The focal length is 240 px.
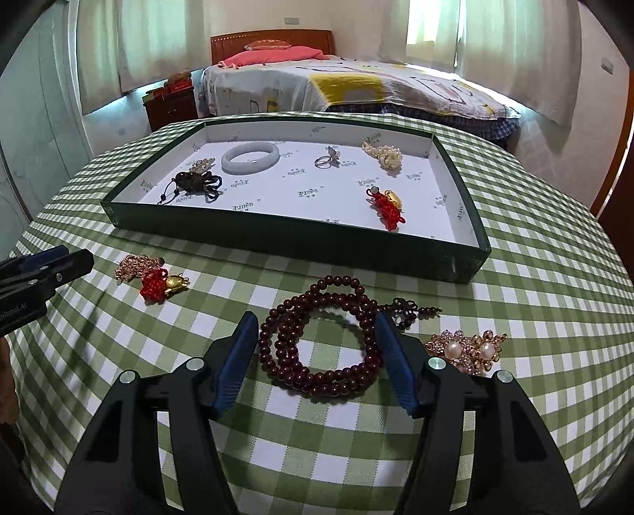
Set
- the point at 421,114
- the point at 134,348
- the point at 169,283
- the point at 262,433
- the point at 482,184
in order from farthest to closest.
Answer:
the point at 421,114 → the point at 482,184 → the point at 169,283 → the point at 134,348 → the point at 262,433

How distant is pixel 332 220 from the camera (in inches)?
7.46

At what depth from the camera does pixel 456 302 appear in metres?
0.138

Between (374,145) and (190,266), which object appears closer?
(190,266)

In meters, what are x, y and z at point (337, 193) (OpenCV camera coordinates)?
(0.018, -0.056, 0.215)

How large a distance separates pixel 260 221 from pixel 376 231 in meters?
0.067

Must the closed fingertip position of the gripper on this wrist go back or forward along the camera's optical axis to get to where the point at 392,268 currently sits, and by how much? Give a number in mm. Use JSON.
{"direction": "forward", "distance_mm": 22}

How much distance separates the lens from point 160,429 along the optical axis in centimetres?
8.3

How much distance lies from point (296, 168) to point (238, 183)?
64 millimetres

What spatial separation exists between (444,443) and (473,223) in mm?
151

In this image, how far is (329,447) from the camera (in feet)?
0.283

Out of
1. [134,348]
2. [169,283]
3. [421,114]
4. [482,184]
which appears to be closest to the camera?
[134,348]

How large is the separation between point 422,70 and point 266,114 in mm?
1664

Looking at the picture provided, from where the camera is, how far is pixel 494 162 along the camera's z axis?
299mm

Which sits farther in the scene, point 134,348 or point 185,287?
point 185,287

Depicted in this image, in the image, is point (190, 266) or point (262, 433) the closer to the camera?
point (262, 433)

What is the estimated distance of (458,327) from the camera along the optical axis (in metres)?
0.127

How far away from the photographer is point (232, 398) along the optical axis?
7.0cm

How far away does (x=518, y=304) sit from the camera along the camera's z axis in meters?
0.133

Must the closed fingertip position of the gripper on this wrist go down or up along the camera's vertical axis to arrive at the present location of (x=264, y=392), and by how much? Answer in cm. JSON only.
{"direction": "down", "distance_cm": 3.1}

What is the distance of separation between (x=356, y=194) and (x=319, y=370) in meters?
0.155

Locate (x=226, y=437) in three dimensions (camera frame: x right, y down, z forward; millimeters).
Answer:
(-43, 87, 87)

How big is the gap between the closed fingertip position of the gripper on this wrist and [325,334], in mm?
7

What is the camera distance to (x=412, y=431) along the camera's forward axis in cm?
8.9

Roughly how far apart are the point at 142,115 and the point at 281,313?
2.644 metres

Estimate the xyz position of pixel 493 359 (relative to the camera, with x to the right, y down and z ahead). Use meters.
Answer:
(0.093, 0.055, 0.095)

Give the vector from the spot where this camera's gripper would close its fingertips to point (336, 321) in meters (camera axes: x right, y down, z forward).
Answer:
(0.010, 0.000, 0.004)
